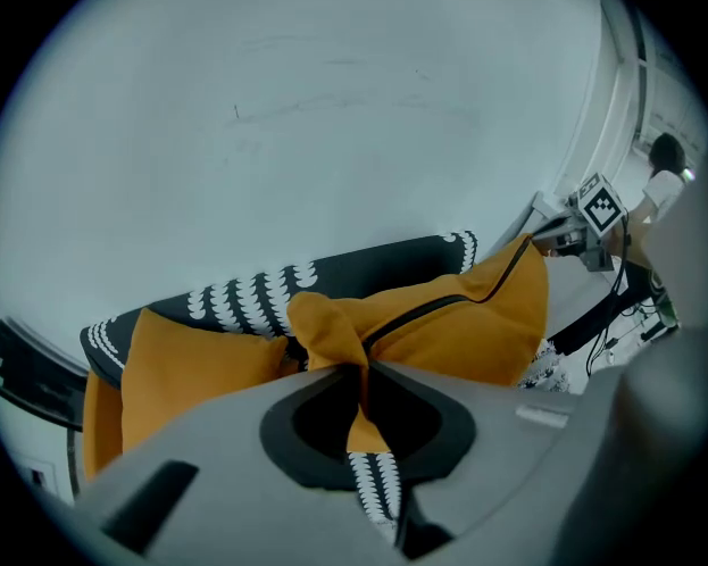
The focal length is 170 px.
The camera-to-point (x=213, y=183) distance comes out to 19.3 centimeters.
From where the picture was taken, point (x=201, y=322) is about 29.5 centimeters away.
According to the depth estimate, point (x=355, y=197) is 29.6 centimeters from the camera.
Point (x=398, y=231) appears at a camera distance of 39.1 centimeters.
